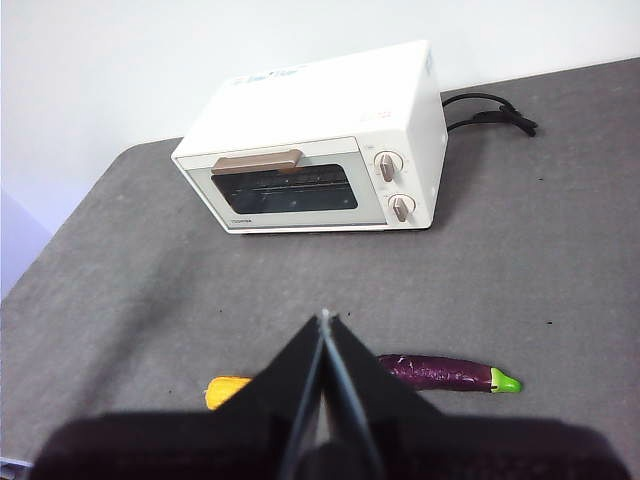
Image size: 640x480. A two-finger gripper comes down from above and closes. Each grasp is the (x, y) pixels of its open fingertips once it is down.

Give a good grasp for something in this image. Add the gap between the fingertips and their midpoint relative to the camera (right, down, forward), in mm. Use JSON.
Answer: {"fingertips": [[451, 402], [453, 357]], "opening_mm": 53, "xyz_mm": [139, 157, 505]}

